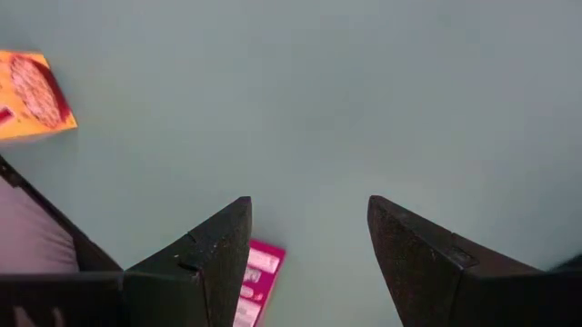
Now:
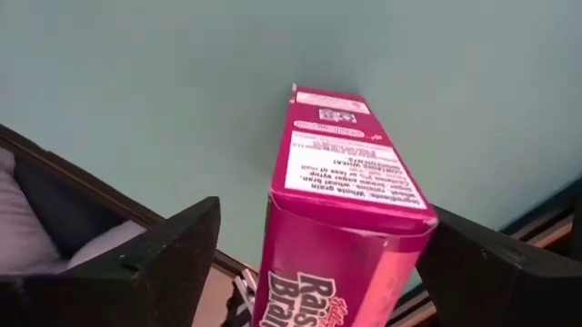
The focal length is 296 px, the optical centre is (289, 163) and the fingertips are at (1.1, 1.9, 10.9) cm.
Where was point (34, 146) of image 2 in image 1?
[86, 237]
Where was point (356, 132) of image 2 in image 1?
[249, 291]
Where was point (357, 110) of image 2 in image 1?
[268, 267]
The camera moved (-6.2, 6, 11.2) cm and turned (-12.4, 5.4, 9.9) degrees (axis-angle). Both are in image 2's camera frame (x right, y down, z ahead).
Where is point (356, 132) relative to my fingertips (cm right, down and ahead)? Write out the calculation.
Match in image 1: (249, 291)
Lens distortion: small
With the camera's turn undone = (249, 291) rotated by (12.4, -5.4, -9.9) degrees = (240, 229)
Parallax in x = 240 - 356 = -116 px
Pixels from centre = 240 - 289 = -49 px
Depth = (focal length * move right - pixels from centre * move ahead) / parallax = (296 * (-6.2) - (-49) * 11.2) / (-116) = (-1835.2 - (-548.8)) / (-116) = -1286.4 / (-116) = 11.1 cm
Right of the camera = (x - centre x) * depth / focal length = (356 - 289) * 11.1 / 296 = 2.5 cm
Down from the camera = (y - centre y) * depth / focal length = (132 - 163) * 11.1 / 296 = -1.2 cm
From the fingertips = (right, down, depth) - fingertips = (2.5, -1.2, 11.1) - (1.1, 1.9, 10.9) = (1.4, -3.1, 0.2) cm
Between the fingers? no
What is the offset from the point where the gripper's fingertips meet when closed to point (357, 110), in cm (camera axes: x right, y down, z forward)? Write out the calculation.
Match in image 1: (268, 267)
Lens distortion: small
With the camera's turn undone = (268, 267) rotated by (12.4, -5.4, -9.9) degrees = (254, 204)
Parallax in x = 254 - 357 = -103 px
Pixels from centre = 254 - 289 = -35 px
Depth = (focal length * move right - pixels from centre * move ahead) / parallax = (296 * (-6.2) - (-35) * 11.2) / (-103) = (-1835.2 - (-392)) / (-103) = -1443.2 / (-103) = 14.0 cm
Right of the camera = (x - centre x) * depth / focal length = (357 - 289) * 14.0 / 296 = 3.2 cm
Down from the camera = (y - centre y) * depth / focal length = (110 - 163) * 14.0 / 296 = -2.5 cm
From the fingertips = (right, down, depth) - fingertips = (3.2, -2.5, 14.0) - (1.1, 1.9, 10.9) = (2.1, -4.4, 3.1) cm
Between the fingers? no
